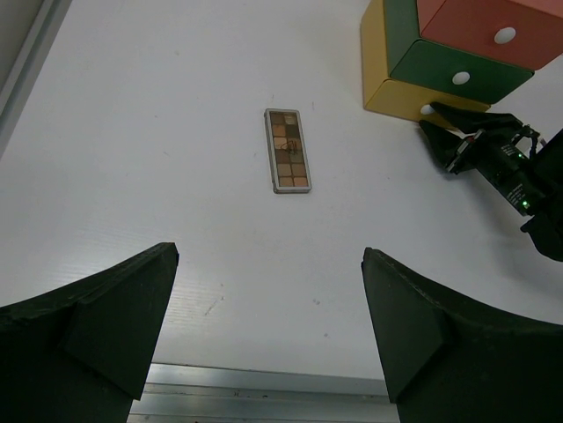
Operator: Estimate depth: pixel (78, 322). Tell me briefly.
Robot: Around 8 cm.
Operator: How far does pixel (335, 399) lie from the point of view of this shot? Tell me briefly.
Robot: Close to 40 cm.
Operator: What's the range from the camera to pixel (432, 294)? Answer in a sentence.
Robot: I'd say 9 cm.
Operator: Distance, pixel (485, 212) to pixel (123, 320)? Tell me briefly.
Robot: Just about 58 cm.
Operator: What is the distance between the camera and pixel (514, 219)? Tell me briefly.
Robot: Maybe 56 cm.
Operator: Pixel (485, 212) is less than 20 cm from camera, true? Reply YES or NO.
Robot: NO
